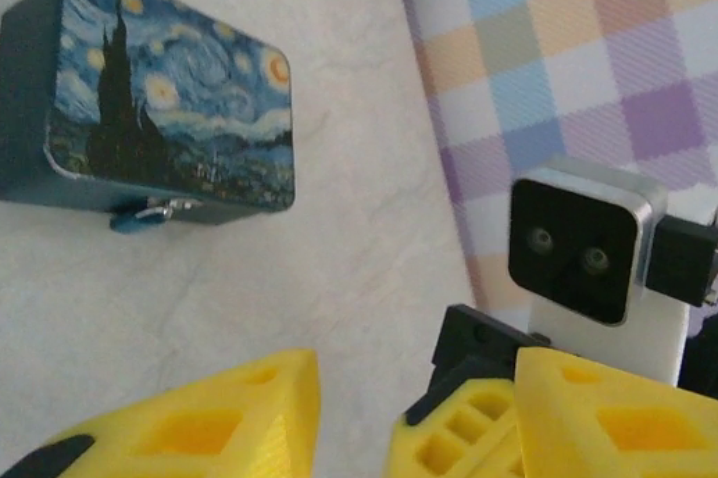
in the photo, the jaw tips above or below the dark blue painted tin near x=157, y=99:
below
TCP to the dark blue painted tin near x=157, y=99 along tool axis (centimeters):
24.0
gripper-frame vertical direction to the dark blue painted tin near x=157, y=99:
down
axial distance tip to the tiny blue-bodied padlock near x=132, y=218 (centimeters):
23.0
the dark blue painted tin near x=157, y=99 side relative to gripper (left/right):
left
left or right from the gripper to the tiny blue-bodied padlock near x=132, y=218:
left
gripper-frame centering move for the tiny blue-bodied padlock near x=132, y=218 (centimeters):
left by 17.9, down by 10.8
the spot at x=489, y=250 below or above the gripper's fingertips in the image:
above
